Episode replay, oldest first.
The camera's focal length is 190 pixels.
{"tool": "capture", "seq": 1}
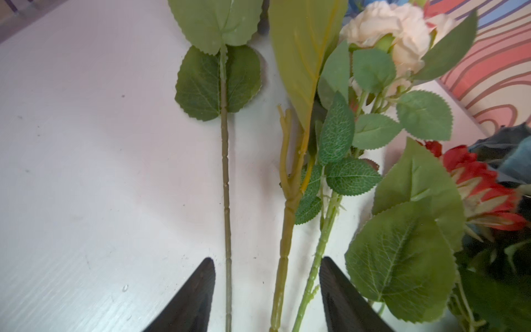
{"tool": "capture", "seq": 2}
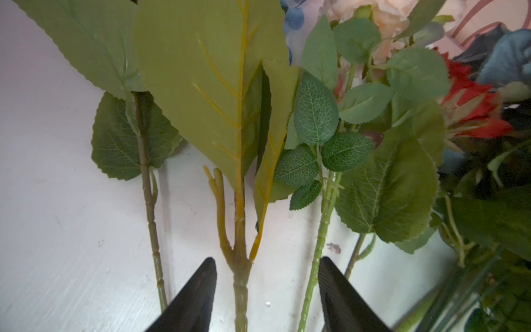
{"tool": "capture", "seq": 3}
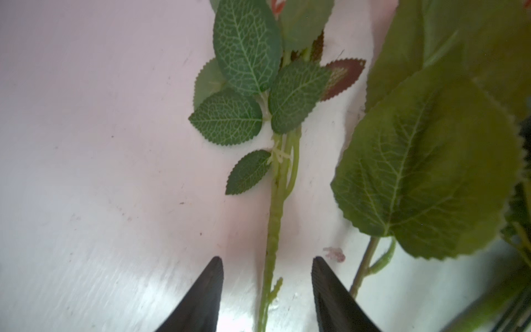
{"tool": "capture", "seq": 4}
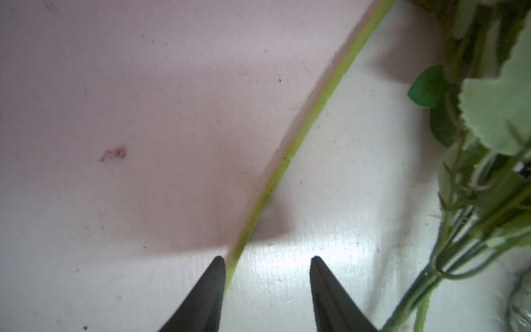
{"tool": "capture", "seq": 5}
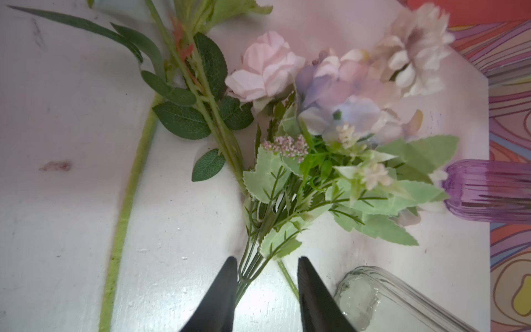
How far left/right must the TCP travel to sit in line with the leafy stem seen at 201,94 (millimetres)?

left: 48 millimetres

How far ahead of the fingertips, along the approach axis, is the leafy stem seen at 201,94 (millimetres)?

86 millimetres

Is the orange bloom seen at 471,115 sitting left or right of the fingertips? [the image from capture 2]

right

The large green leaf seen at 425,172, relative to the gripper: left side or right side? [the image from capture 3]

right

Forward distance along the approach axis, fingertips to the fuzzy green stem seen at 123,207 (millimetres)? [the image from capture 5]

45 millimetres

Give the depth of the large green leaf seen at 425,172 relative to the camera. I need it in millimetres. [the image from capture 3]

81 millimetres

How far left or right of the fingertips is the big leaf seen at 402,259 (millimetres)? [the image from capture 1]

right: 110 millimetres

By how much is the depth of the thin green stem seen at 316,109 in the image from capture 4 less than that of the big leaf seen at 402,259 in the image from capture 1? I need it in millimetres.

43 millimetres

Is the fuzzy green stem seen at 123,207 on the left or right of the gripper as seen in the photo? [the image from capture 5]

left

